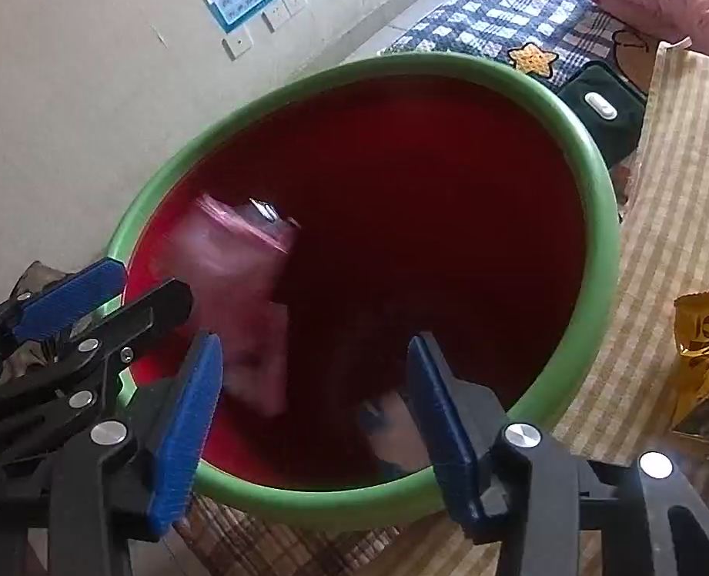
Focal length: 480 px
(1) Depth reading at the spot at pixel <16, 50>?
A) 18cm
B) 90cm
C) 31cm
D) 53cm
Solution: B) 90cm
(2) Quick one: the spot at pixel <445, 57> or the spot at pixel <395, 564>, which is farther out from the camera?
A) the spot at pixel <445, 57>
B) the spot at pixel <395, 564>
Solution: A) the spot at pixel <445, 57>
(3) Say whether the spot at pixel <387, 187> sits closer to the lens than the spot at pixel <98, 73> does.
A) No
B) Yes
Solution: B) Yes
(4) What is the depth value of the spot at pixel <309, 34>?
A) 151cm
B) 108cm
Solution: A) 151cm
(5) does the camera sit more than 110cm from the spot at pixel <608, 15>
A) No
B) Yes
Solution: A) No
